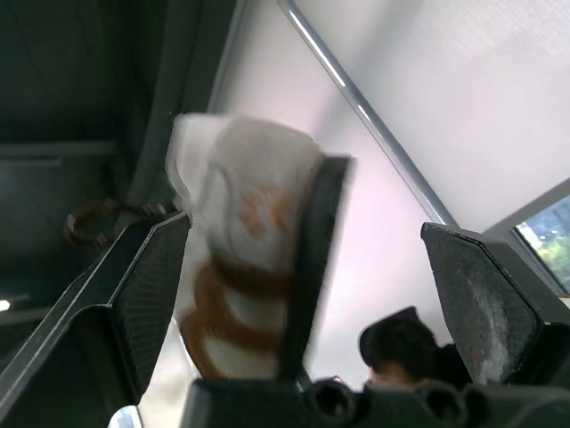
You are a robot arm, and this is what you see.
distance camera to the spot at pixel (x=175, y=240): 9 centimeters.
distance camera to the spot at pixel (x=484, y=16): 76 centimeters.
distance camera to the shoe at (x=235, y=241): 11 centimeters.
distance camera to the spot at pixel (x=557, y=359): 6 centimeters.
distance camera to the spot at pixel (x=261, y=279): 11 centimeters.
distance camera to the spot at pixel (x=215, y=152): 12 centimeters.
